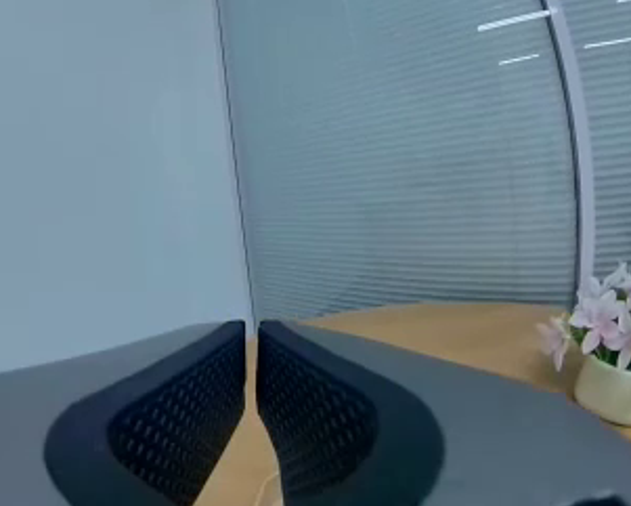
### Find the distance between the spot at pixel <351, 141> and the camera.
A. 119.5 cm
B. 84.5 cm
B.

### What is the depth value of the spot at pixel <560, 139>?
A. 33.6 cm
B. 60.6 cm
B.

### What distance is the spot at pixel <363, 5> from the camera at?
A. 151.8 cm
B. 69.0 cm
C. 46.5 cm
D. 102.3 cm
B.

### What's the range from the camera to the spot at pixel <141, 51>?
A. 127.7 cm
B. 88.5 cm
B.

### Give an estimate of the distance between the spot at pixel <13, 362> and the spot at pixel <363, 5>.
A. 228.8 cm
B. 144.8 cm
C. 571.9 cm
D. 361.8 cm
B.

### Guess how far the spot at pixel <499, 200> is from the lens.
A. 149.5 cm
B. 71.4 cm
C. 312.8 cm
B.

